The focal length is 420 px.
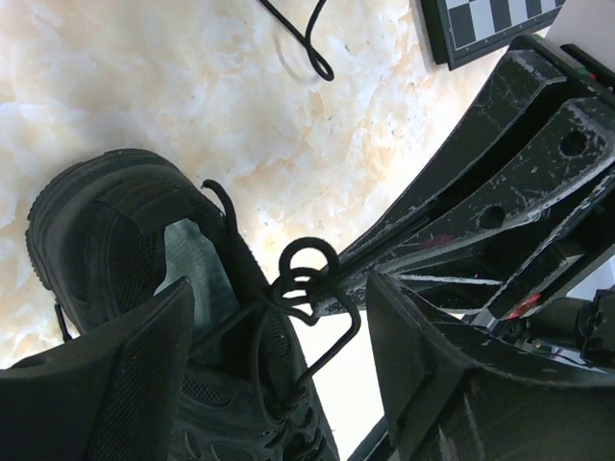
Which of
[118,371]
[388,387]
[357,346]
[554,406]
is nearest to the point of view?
[554,406]

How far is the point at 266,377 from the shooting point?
0.613 feet

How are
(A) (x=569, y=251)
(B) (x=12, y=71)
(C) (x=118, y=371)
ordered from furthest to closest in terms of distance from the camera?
(B) (x=12, y=71), (A) (x=569, y=251), (C) (x=118, y=371)

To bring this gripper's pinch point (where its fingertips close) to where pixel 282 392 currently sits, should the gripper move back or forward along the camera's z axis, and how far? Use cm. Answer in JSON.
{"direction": "forward", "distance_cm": 4.0}

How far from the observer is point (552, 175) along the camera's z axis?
0.438 feet

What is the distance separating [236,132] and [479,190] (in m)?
0.176

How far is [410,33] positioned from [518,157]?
28.3 centimetres

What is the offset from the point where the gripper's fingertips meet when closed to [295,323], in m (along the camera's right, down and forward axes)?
(-0.002, 0.052, 0.171)

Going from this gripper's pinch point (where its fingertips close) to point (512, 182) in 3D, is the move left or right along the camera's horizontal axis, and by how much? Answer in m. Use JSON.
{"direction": "right", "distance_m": 0.077}

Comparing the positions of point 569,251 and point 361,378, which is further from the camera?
point 361,378

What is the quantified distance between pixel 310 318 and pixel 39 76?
0.185m

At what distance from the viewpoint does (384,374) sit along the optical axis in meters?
0.129

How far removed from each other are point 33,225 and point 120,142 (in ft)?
0.223

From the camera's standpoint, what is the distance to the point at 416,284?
185 mm

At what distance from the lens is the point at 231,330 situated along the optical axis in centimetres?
18.9

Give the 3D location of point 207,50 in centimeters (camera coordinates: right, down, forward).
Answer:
(-6.5, -11.5, 26.2)

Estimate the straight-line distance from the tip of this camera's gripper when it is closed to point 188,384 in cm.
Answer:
6.8

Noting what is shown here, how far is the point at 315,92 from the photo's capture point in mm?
317

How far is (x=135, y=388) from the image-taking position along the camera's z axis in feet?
0.279

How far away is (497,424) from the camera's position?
0.203 ft

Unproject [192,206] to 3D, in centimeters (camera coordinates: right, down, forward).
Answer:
(-4.1, -0.9, 14.4)

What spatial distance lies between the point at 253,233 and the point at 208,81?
0.105 meters

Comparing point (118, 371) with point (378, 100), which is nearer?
point (118, 371)

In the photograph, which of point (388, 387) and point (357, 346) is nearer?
point (388, 387)

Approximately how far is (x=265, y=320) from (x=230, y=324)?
0.017m

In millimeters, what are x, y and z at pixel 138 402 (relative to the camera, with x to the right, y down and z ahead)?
(-37, 38, 88)

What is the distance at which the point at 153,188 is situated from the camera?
15.0cm
